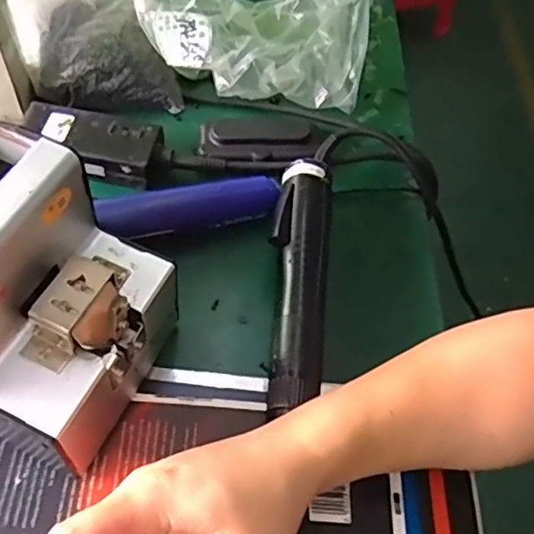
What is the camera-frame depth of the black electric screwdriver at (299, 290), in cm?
41.9
